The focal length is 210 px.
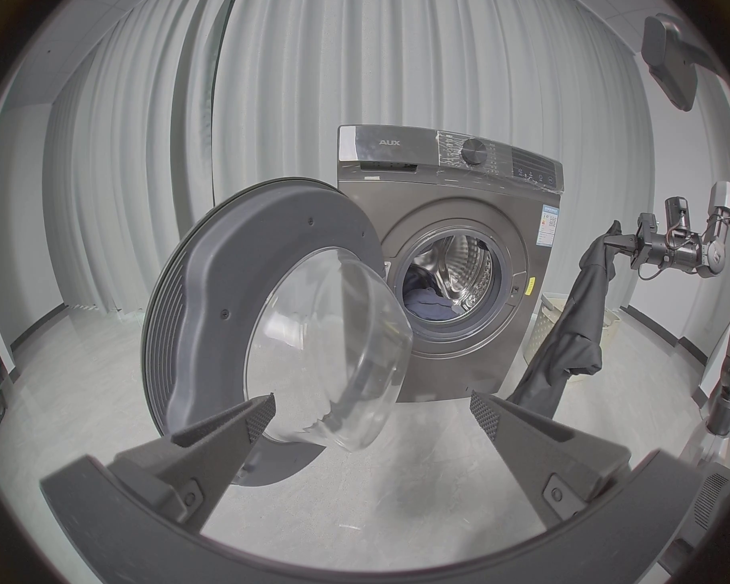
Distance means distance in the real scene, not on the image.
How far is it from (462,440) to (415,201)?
28.67 inches

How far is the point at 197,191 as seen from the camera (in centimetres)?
84.0

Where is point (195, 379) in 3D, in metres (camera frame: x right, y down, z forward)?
(-0.130, 0.067, 0.125)

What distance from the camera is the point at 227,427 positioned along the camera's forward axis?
0.058 meters

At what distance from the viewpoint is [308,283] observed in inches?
8.51

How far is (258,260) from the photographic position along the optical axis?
166 mm

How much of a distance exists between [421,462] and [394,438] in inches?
4.59

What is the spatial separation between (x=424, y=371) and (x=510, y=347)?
1.000ft

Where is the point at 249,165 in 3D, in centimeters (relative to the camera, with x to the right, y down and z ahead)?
(-56.0, -61.5, 83.3)

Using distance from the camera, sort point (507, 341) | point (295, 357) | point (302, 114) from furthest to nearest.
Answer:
point (302, 114)
point (507, 341)
point (295, 357)

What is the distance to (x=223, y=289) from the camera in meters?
0.141

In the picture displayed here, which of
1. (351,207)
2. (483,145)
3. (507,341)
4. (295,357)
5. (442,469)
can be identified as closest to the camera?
(295,357)

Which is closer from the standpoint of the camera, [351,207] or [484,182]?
[351,207]

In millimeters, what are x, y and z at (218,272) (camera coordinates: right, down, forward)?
(-109, -15, 136)

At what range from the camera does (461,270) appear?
0.807 meters

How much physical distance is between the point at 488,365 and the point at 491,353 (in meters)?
0.057

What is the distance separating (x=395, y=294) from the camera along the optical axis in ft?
1.718

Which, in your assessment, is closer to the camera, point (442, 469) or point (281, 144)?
point (442, 469)

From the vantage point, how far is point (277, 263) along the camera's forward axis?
7.35 inches

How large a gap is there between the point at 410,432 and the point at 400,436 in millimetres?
36

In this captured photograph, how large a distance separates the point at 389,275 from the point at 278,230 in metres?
0.359

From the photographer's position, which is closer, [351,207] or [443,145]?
[351,207]

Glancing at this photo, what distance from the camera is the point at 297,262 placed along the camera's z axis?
21.3 cm
